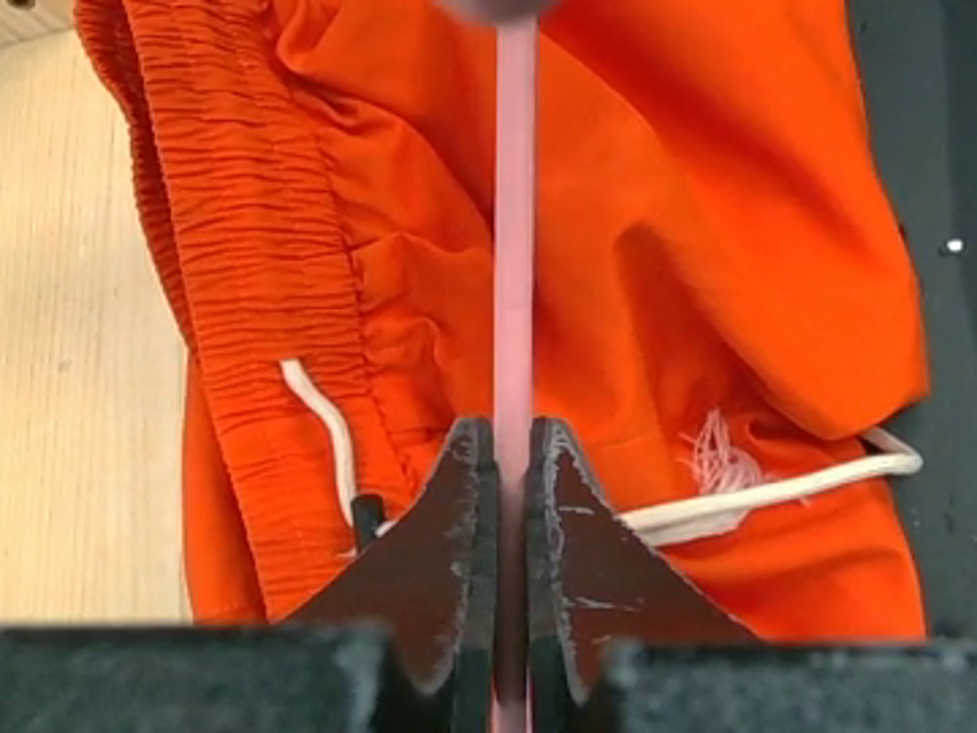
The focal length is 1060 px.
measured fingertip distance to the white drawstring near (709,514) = 14 cm.
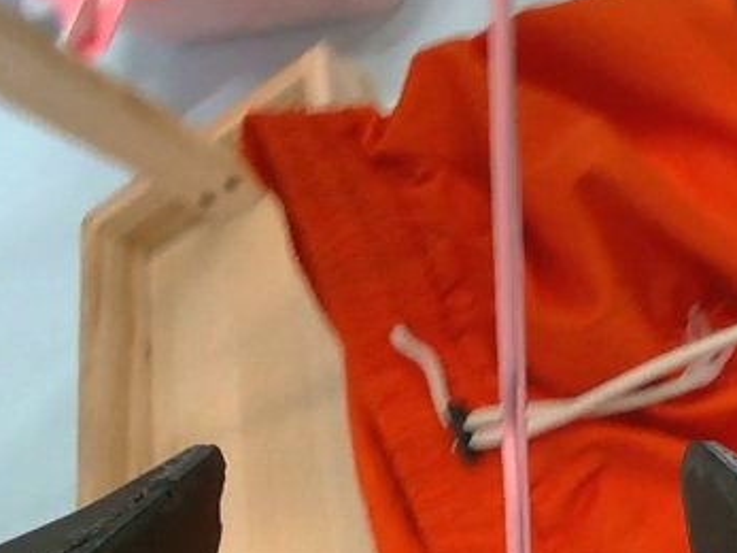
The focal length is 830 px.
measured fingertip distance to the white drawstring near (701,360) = 18 cm.
